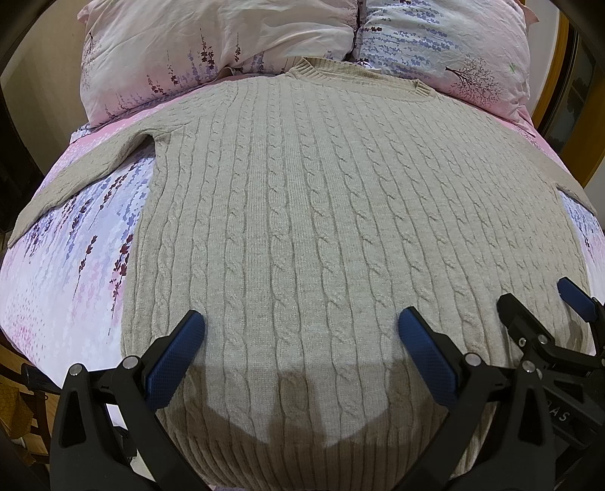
Operator: How far back from the lens is the spot at pixel (x=385, y=141)? Use a full sentence.
Robot: The spot at pixel (x=385, y=141) sits 187 mm from the camera.
Operator: The spot at pixel (x=435, y=248) or the spot at pixel (x=422, y=190): which one is nearer the camera? Use a full sentence.
Robot: From the camera's viewpoint, the closer of the spot at pixel (x=435, y=248) and the spot at pixel (x=422, y=190) is the spot at pixel (x=435, y=248).
Operator: The spot at pixel (x=385, y=141) is how far from the spot at pixel (x=422, y=190)? Use a full sentence.
Robot: The distance from the spot at pixel (x=422, y=190) to the spot at pixel (x=385, y=141) is 65 mm.
Operator: Looking at this photo, is the spot at pixel (x=287, y=71) or the spot at pixel (x=238, y=301) farther from where the picture was taken? Use a full sentence.
Robot: Of the spot at pixel (x=287, y=71) and the spot at pixel (x=238, y=301), the one farther from the camera is the spot at pixel (x=287, y=71).
Operator: What's the distance from my viewpoint to the spot at pixel (x=348, y=117)? Use a full sentence.
Robot: Along the camera's viewing axis, the spot at pixel (x=348, y=117) is 212 mm out.
Operator: Estimate, in the real 3D scene, the distance from the spot at pixel (x=238, y=301) to the spot at pixel (x=369, y=434). Use a full sentence.
Robot: The direct distance between the spot at pixel (x=238, y=301) and the spot at pixel (x=369, y=434) works out to 94 mm.
